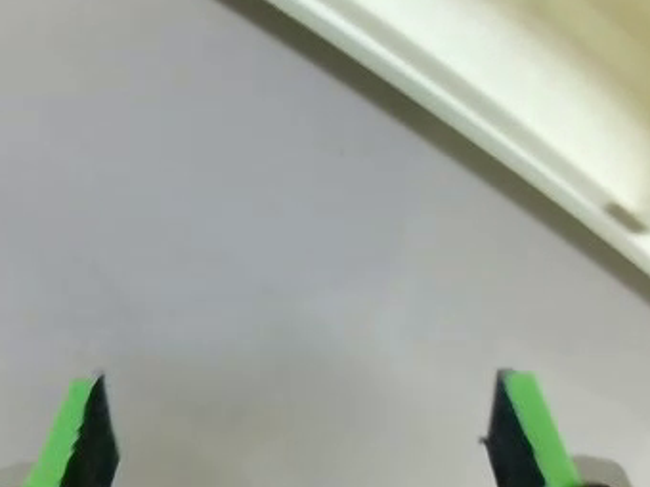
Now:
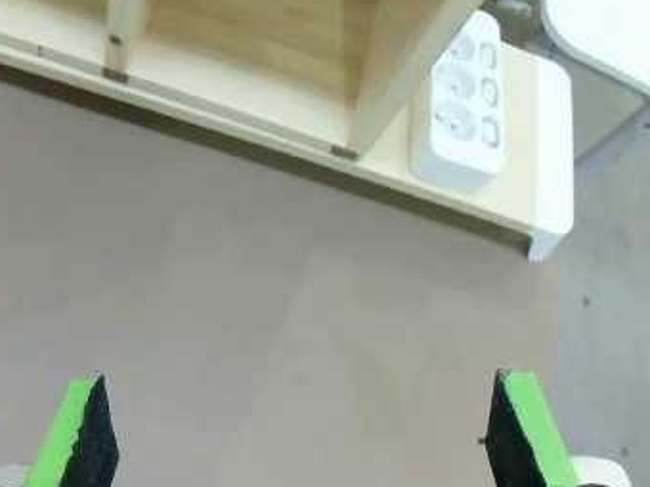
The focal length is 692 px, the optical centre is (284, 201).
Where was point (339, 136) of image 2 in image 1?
[627, 183]
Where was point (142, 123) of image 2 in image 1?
[298, 42]
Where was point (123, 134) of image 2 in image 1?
[260, 53]
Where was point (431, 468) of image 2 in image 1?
out of view
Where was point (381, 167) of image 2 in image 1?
out of view
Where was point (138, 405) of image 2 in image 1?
out of view
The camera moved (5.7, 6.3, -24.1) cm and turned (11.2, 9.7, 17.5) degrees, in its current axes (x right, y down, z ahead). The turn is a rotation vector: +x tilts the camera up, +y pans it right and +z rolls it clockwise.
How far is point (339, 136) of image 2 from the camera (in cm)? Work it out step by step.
In image 1: (627, 183)
Lens distortion: too large to triangulate
Estimated depth ~ 54.1 cm
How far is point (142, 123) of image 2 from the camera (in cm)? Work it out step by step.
In image 1: (298, 42)
Lens distortion: small
Corrected for the turn = (298, 42) rotated by (-11.2, -9.7, -17.5) degrees = (155, 198)
Parallax in y = 198 - 123 = 75 px
Pixels from centre = 198 - 201 = -3 px
Depth = (focal length * move down - pixels from centre * move ahead) / parallax = (692 * 6.3 - (-3) * (-24.1)) / 75 = (4359.6 - 72.3) / 75 = 4287.3 / 75 = 57.2 cm
